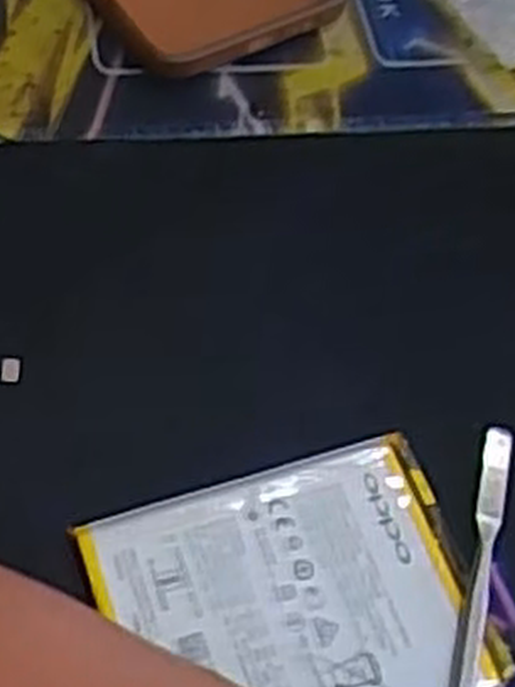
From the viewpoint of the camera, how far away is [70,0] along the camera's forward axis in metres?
0.355

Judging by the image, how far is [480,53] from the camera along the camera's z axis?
0.366 metres

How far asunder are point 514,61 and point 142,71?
0.118 metres

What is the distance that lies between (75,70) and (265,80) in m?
0.059

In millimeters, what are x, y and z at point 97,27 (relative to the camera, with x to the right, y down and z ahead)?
(-51, -99, 352)

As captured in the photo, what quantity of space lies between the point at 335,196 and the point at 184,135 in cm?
4.9

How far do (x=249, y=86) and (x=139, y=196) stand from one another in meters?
0.052

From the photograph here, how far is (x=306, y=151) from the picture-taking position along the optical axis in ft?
1.121

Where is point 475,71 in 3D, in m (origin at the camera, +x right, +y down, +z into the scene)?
(0.070, -0.087, 0.366)

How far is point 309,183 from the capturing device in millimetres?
342

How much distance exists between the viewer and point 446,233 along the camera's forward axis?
35.6cm

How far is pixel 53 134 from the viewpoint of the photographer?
0.329 m

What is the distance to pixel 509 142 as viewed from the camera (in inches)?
14.00

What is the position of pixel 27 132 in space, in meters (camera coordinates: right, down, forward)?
(-0.067, -0.061, 0.327)

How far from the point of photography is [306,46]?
359mm

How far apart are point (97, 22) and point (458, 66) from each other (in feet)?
0.383

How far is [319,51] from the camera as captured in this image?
36.0 cm
